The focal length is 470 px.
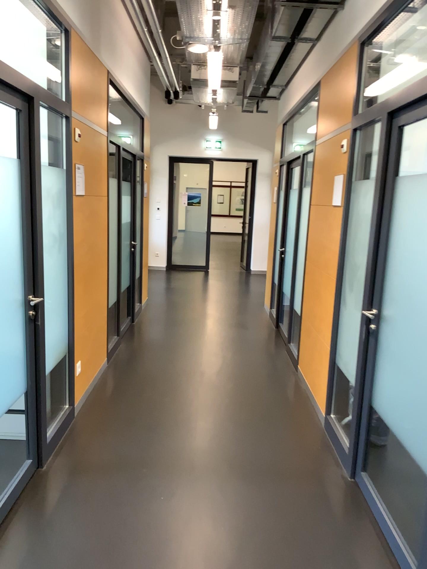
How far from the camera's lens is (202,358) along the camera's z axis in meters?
4.66

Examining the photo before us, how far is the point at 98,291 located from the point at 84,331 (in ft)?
1.16

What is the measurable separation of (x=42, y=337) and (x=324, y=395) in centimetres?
200

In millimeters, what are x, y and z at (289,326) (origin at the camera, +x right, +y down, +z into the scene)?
(808, 513, 4992)

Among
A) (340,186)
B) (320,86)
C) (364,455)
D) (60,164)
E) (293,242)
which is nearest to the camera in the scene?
(364,455)

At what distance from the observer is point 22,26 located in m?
3.32

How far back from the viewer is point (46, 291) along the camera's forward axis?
2.84 m

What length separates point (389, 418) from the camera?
2340mm

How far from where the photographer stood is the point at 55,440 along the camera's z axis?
2967 mm

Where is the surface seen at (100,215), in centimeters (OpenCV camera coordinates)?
(-90, -50, 376)

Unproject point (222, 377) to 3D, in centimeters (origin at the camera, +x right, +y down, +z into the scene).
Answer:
(9, 88, 418)

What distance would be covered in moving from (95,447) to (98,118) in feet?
7.60

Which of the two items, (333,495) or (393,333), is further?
(333,495)

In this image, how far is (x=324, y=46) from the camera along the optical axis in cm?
382

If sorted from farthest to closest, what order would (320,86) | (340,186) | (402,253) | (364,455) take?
1. (320,86)
2. (340,186)
3. (364,455)
4. (402,253)

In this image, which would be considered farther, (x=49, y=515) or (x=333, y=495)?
(x=333, y=495)

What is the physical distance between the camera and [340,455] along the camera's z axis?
9.70ft

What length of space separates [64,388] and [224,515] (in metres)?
1.56

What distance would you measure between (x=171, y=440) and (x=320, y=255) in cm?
175

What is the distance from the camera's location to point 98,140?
3551 mm

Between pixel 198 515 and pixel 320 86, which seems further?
pixel 320 86

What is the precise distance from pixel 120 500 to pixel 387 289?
1.76 metres

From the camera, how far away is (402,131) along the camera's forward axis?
2297 millimetres
